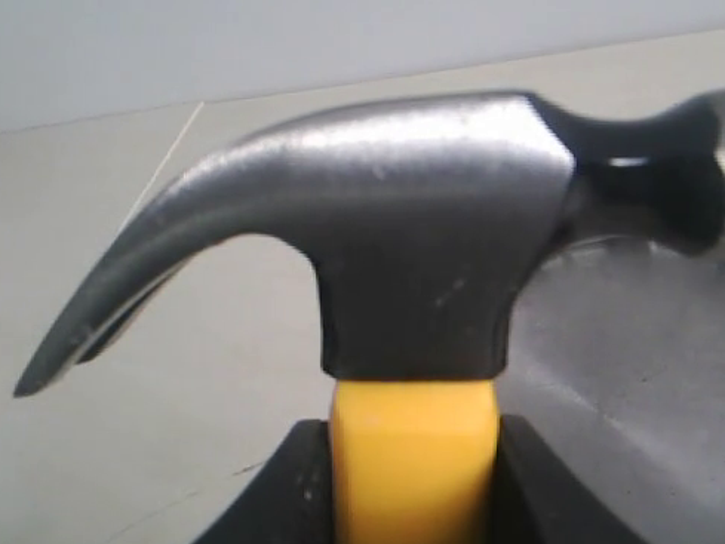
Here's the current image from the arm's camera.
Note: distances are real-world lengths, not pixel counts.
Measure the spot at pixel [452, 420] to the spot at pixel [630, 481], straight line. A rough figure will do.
My estimate is 270 mm.
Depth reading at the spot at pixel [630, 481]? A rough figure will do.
Close to 335 mm.
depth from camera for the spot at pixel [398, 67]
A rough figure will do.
Approximately 643 mm.
